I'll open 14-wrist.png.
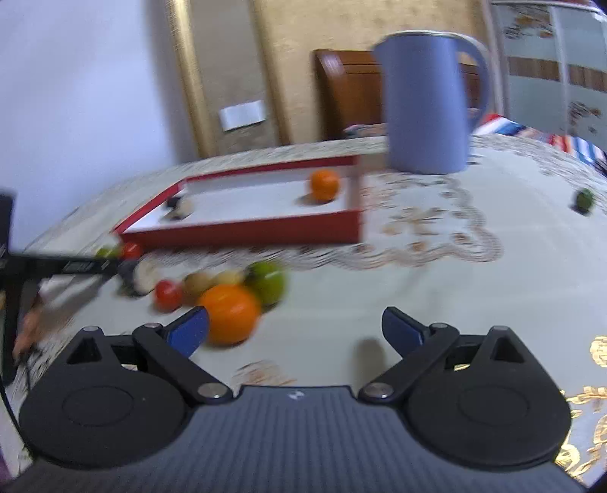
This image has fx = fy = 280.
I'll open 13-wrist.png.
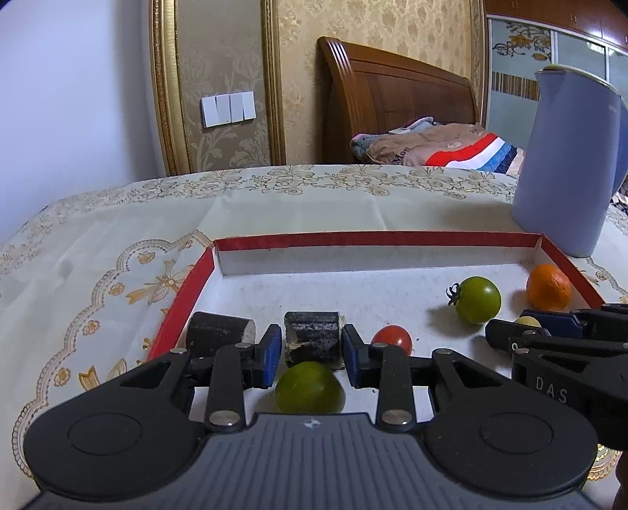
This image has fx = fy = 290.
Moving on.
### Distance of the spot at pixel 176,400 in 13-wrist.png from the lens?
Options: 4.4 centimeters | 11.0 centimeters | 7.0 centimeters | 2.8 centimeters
7.0 centimeters

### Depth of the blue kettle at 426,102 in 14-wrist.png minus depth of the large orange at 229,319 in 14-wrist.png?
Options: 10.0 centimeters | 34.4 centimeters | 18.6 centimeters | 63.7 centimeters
18.6 centimeters

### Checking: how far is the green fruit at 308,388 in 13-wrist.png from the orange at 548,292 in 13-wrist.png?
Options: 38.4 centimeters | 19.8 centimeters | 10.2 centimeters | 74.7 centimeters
19.8 centimeters

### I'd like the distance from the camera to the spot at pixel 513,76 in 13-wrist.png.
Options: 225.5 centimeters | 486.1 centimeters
225.5 centimeters

